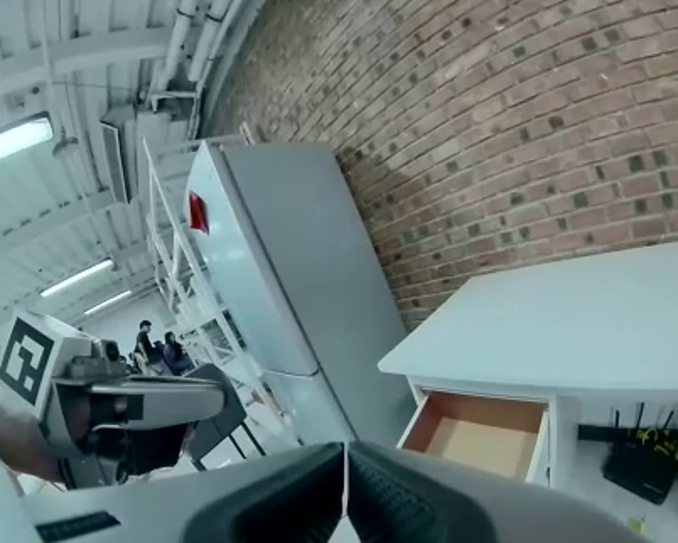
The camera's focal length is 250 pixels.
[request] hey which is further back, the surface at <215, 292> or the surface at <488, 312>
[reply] The surface at <215, 292>.
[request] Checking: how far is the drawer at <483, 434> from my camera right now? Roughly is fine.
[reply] 0.48 m.
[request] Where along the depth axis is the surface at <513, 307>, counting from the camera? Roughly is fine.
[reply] 0.55 m.
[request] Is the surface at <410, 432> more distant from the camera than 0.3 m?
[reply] Yes.
